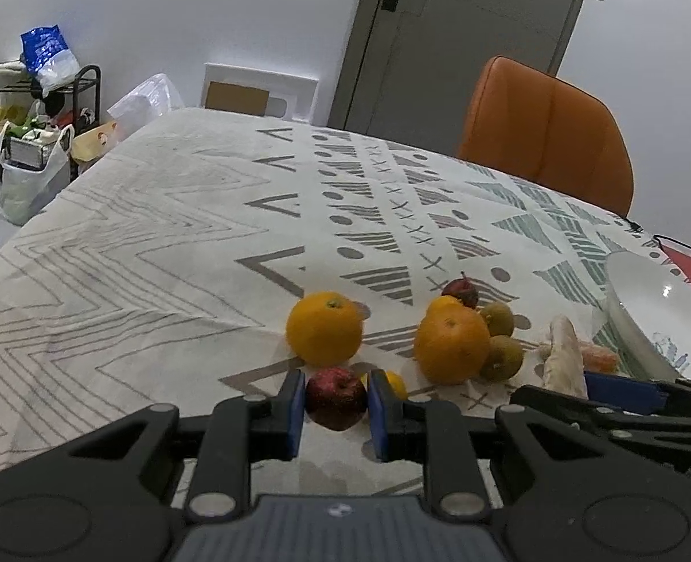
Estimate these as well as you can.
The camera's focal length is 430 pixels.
### which one is more distant the orange chair at (549, 131) or the small red apple at (335, 396)
orange chair

### Pixel (194, 312) nearer to the lens than pixel (465, 2)?
yes

### What's the distance from my viewpoint to pixel (315, 321), in millimeters? Digits only.
207

### From the camera's point of view, is pixel (108, 103) or pixel (556, 173) farther away?
pixel (108, 103)

### 800 millimeters — is pixel (300, 88) closer than that to the camera?
no

### Give me the range from the camera to pixel (336, 63). Answer in millimeters. Digits only.
1545

